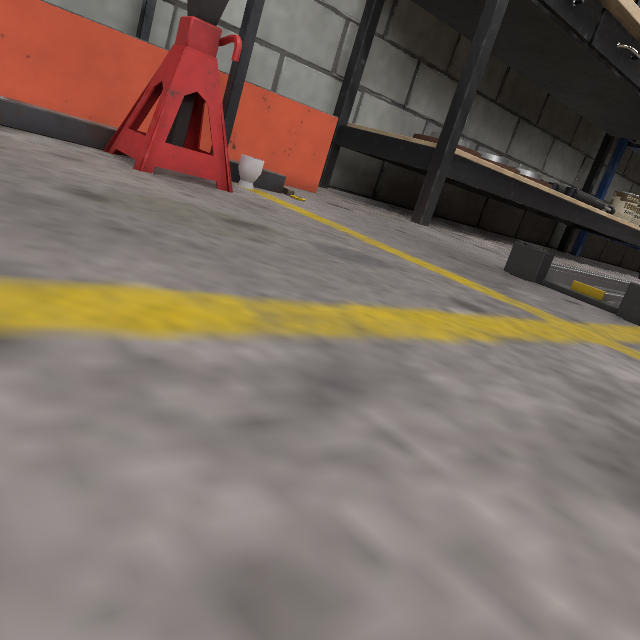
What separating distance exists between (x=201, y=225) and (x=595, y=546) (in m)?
0.48

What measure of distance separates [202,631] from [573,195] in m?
2.52

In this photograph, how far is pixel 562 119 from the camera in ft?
10.07

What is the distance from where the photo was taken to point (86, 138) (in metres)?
0.97

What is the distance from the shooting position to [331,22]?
6.432 ft

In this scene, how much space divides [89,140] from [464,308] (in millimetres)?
729

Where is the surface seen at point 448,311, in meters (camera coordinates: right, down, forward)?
(0.124, -0.008, 0.552)

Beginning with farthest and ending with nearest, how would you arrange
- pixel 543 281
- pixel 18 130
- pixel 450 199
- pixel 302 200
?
pixel 450 199 → pixel 302 200 → pixel 543 281 → pixel 18 130

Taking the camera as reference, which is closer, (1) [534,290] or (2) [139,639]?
(2) [139,639]

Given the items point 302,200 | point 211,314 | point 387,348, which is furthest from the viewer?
point 302,200

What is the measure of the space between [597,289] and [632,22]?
57.71 inches

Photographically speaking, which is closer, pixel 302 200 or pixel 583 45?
pixel 302 200

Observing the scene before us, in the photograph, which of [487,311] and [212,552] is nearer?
[212,552]

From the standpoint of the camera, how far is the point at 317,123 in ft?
5.17

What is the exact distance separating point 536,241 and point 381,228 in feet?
8.22

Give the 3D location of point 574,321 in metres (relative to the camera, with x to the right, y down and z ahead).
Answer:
(0.335, 0.002, 0.753)

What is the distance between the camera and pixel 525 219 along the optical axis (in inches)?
127.48

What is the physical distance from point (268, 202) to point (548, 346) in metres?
0.61

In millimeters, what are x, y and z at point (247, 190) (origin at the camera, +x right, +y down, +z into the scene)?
(-141, -251, 1108)

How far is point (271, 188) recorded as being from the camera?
4.105 feet

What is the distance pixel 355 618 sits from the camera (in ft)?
0.46

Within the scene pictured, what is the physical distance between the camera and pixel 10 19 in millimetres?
1056

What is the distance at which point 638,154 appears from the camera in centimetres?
379.1
